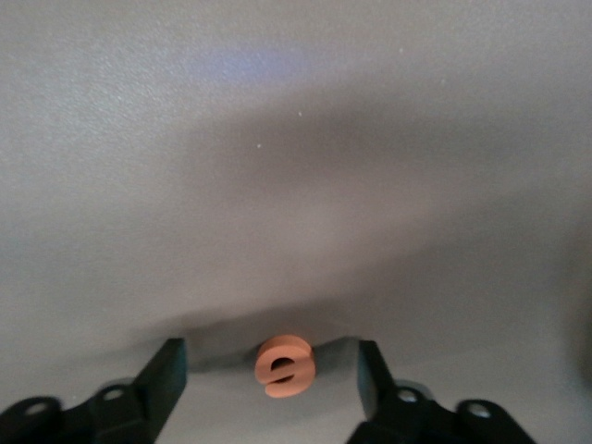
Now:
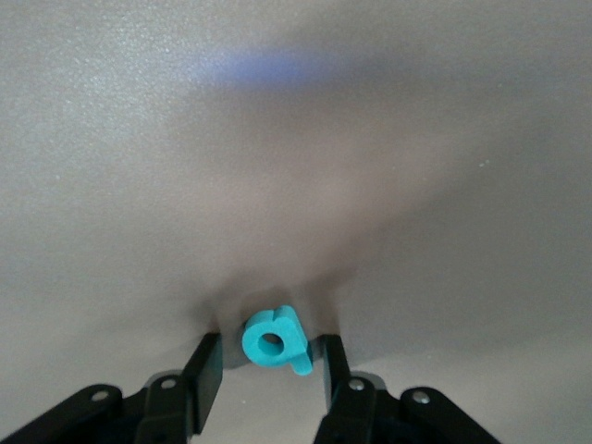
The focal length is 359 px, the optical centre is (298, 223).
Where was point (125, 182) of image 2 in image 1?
hidden
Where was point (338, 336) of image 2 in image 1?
on the gripper
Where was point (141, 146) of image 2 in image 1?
hidden
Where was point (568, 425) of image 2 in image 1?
out of view
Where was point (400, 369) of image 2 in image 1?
out of view
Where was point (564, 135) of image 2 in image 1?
hidden
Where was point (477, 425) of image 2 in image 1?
on the gripper
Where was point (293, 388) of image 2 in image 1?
out of view
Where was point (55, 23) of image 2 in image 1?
[103, 301]
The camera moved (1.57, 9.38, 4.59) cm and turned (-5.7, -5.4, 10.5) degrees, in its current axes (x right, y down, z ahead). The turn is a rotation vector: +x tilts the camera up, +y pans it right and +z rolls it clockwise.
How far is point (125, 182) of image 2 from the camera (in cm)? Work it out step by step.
In image 1: hidden, so can't triangulate
Estimated depth ≈ 13.1 cm
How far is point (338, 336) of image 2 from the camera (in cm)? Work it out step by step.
In image 1: it moves with the camera, so can't triangulate
Estimated depth ≈ 15.1 cm
